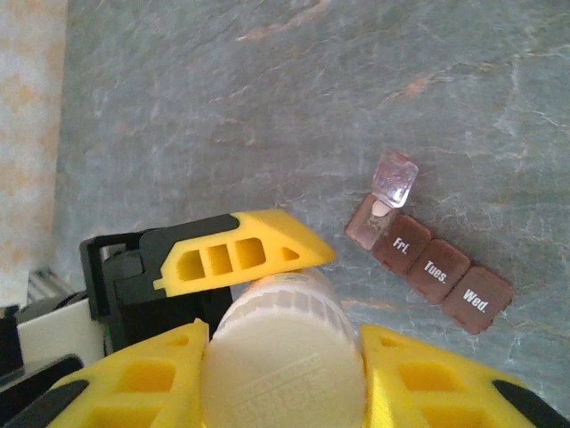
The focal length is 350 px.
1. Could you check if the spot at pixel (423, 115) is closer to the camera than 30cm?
yes
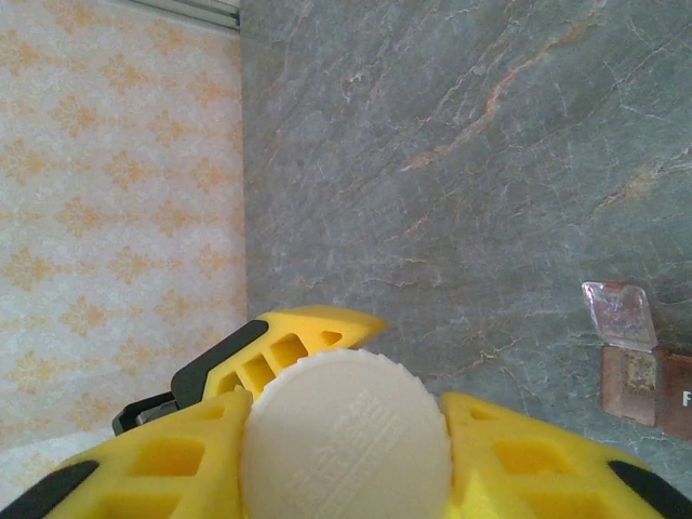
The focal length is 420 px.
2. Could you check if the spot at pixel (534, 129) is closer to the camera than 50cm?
yes
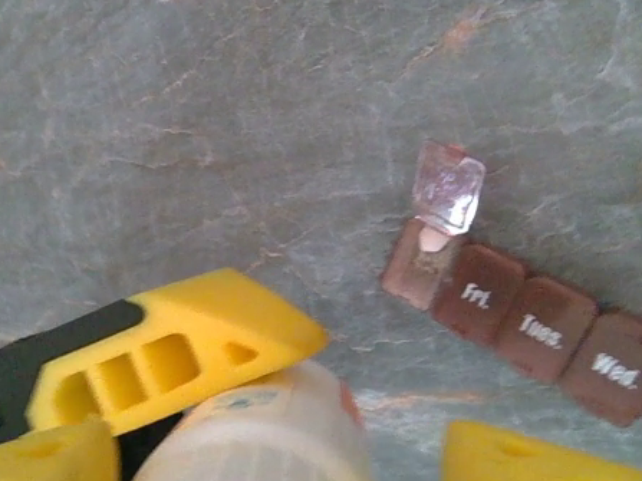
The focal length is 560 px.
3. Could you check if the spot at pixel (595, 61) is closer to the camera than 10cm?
no
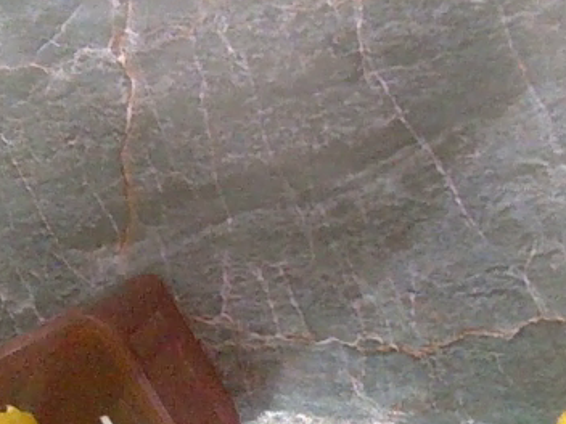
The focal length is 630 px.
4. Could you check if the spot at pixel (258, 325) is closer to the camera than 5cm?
no
